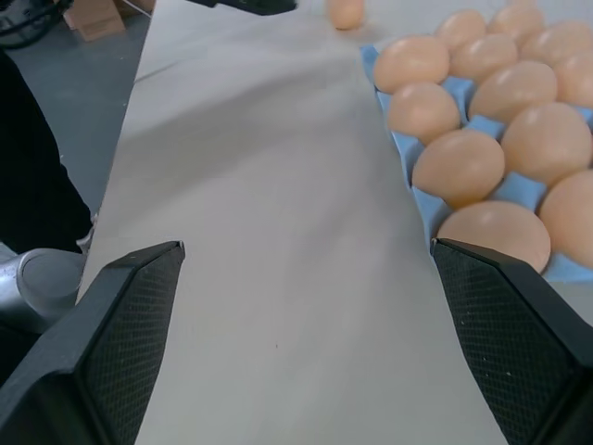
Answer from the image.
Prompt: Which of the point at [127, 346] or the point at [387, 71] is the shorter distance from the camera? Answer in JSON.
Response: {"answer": "point at [127, 346]"}

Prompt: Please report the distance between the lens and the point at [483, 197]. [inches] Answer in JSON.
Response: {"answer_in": 6.5}

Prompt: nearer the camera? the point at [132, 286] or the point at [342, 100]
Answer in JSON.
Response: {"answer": "point at [132, 286]"}

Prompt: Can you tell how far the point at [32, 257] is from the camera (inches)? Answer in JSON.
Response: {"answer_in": 13.3}

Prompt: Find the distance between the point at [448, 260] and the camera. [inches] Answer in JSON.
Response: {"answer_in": 3.8}

